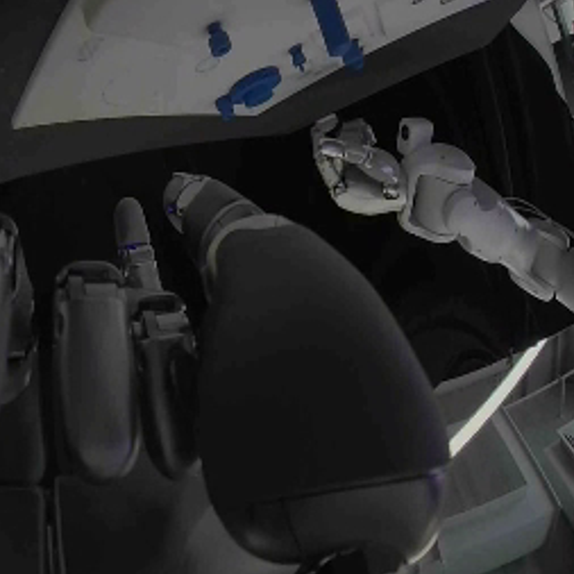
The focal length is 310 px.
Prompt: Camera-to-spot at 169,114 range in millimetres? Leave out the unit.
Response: 285

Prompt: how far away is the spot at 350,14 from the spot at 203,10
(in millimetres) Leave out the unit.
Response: 171

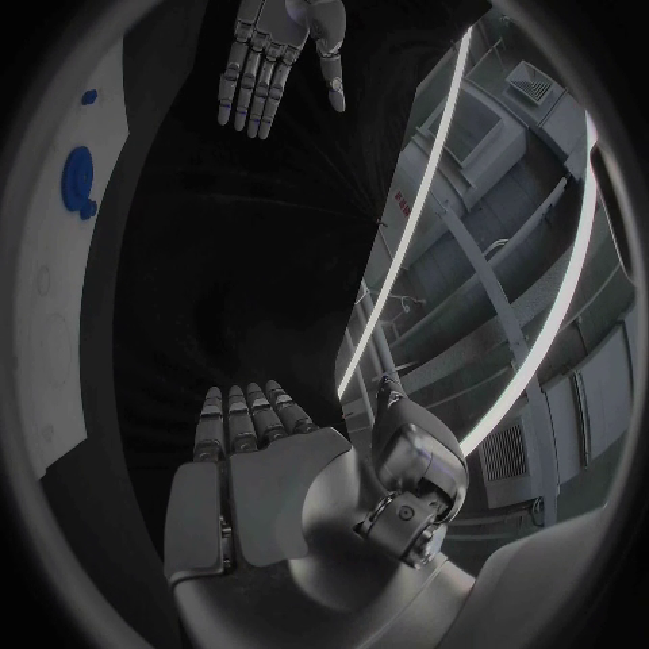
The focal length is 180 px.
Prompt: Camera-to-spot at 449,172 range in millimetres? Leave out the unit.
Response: 1653

